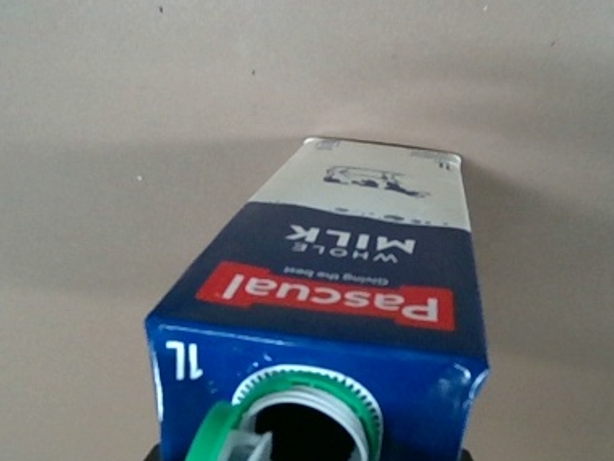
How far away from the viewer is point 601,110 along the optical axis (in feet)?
0.934

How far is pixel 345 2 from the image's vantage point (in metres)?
0.285

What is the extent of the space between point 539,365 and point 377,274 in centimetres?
21.6

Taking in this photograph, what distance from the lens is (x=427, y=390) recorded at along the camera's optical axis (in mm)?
125

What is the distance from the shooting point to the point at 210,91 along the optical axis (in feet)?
1.007

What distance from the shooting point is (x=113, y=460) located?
394 mm

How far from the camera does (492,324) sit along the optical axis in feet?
1.076

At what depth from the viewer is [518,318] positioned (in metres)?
0.325

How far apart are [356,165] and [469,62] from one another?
7.7cm

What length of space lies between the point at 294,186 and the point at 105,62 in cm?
13.8

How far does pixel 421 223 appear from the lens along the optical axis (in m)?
0.199

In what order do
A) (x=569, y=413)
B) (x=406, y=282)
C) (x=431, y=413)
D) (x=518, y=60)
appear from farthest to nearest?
1. (x=569, y=413)
2. (x=518, y=60)
3. (x=406, y=282)
4. (x=431, y=413)

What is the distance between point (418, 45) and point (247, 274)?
177 millimetres

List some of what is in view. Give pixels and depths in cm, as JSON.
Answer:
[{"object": "carton", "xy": [332, 302], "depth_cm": 14.2}]

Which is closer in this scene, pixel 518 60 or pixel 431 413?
pixel 431 413

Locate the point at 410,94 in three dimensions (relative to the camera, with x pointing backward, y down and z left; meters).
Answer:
(-0.295, -0.064, -0.049)

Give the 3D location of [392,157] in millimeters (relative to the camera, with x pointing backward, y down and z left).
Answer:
(-280, -33, -39)

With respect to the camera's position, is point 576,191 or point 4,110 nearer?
point 576,191
